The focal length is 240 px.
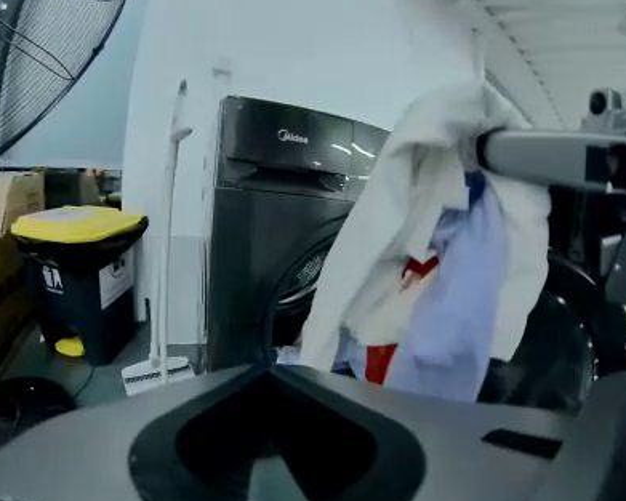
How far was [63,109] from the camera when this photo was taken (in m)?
0.734

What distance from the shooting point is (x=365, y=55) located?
1122 mm

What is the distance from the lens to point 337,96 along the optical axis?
1.113 meters

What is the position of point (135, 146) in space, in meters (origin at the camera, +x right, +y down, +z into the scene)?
(-0.693, -0.423, 0.750)

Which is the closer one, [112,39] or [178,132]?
[178,132]

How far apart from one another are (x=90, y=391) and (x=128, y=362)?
0.194 m

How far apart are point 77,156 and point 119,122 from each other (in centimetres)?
30.2

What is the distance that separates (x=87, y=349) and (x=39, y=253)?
1.295ft

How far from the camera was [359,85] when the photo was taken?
115.4cm

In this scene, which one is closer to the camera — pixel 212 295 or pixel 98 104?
pixel 212 295

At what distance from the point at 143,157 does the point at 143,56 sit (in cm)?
43.6

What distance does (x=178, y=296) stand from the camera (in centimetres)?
84.9

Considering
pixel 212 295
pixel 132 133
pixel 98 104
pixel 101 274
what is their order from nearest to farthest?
pixel 212 295
pixel 101 274
pixel 132 133
pixel 98 104

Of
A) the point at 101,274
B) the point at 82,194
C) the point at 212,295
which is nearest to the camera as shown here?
the point at 212,295

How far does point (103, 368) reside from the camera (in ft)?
2.093

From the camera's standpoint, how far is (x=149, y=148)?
78.2cm

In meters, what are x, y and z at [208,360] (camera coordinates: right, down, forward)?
(-0.183, 0.206, 0.393)

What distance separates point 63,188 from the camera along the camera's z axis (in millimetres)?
984

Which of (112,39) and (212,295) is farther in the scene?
(112,39)

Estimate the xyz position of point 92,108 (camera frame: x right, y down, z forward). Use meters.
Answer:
(-1.118, -0.763, 0.816)

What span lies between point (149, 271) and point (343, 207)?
3.054ft

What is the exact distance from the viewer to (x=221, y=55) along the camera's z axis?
80.9cm

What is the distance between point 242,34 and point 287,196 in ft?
3.360
